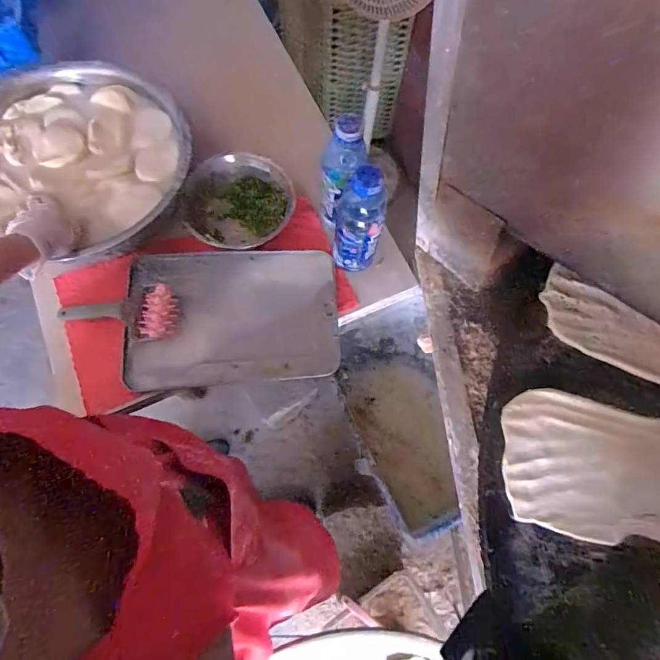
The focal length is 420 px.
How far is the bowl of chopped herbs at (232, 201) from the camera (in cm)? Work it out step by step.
Edge pixels: (182, 201), (295, 201)
True size ~ 19.5 cm
Apparent size = 295 - 182 = 113 px
Depth = focal length * true size / apparent size = 420 * 19.5 / 113 = 72.5 cm
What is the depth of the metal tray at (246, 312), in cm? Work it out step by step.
Edge pixels: (126, 326), (335, 307)
True size ~ 34.1 cm
Apparent size = sqrt((335 - 126)**2 + (326 - 307)**2) = 210 px
Depth = focal length * true size / apparent size = 420 * 34.1 / 210 = 68.2 cm
